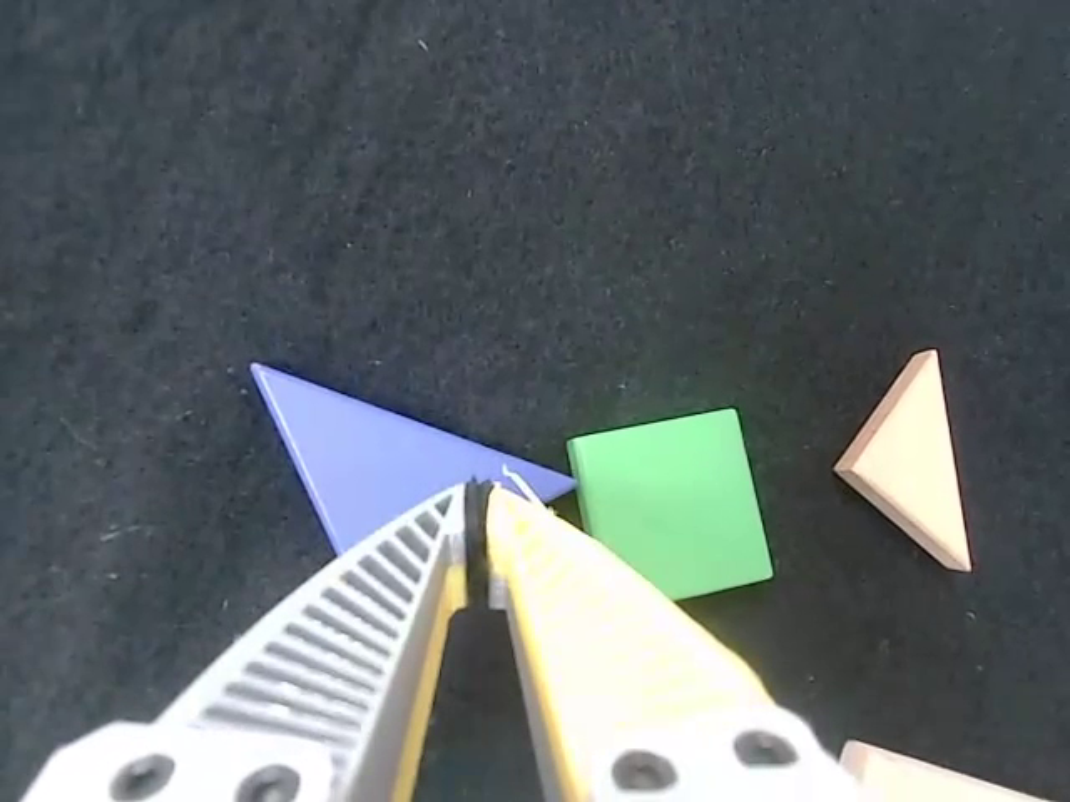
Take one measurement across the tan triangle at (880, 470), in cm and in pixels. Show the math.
Actual size ≈ 2.5 cm
Edges: (839, 477), (953, 459)
Size in the image = √((953 − 839)² + (477 − 459)²) = 115 px
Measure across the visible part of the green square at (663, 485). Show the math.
Actual size ≈ 3.5 cm
Edges: (650, 423), (689, 598)
Size in the image = √((689 − 650)² + (598 − 423)²) = 179 px
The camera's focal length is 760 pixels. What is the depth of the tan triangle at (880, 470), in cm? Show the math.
Depth = focal length × actual size ÷ size in the image = 760 × 2.5 ÷ 115 = 16.5 cm
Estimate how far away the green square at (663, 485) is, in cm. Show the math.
Depth = focal length × actual size ÷ size in the image = 760 × 3.5 ÷ 179 = 14.9 cm
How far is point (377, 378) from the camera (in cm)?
15.3
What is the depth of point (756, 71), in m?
0.177
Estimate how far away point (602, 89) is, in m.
0.170
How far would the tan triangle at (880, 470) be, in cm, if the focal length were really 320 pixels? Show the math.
Depth = focal length × actual size ÷ size in the image = 320 × 2.5 ÷ 115 = 7.0 cm
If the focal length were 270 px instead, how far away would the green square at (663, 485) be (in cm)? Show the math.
Depth = focal length × actual size ÷ size in the image = 270 × 3.5 ÷ 179 = 5.3 cm
